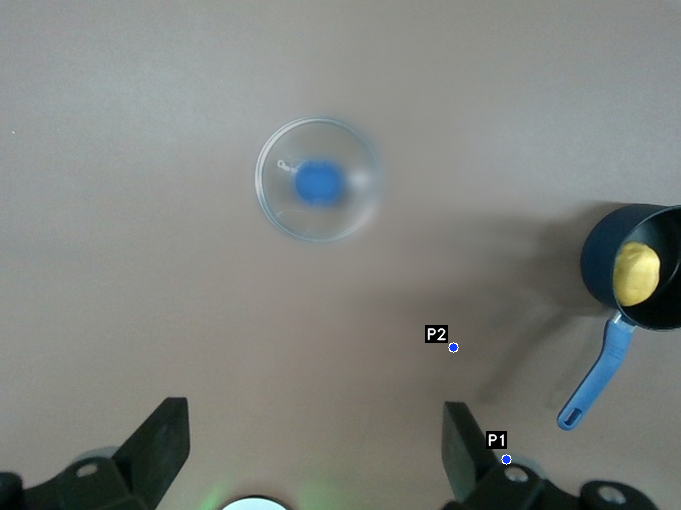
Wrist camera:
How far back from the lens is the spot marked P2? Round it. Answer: 66cm
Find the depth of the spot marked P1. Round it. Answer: 71cm
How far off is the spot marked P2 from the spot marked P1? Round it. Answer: 23cm
